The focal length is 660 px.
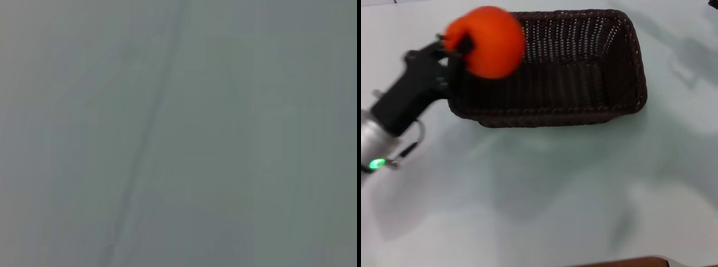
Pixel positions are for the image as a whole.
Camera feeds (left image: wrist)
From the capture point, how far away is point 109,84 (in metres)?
0.462

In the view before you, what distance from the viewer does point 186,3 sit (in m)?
0.526

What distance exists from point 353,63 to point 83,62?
1.420ft

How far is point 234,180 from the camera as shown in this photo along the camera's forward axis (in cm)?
59.3

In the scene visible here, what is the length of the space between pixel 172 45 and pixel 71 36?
0.348ft

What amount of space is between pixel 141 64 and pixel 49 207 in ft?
0.423

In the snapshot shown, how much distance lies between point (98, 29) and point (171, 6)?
0.083 m

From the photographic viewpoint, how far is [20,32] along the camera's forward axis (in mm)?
399

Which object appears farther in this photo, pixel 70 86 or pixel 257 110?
pixel 257 110

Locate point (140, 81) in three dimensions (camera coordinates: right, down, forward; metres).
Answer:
(-0.028, -0.038, 0.487)

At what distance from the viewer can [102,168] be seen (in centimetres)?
45.9

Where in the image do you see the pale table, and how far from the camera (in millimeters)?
[170,137], 518 millimeters

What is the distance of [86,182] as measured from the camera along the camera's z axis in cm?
44.8

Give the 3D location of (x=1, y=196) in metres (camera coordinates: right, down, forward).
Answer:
(-0.104, 0.038, 0.394)

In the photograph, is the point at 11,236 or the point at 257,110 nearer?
the point at 11,236

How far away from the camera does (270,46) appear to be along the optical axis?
2.071 ft

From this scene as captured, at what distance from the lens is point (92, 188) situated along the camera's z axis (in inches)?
17.82
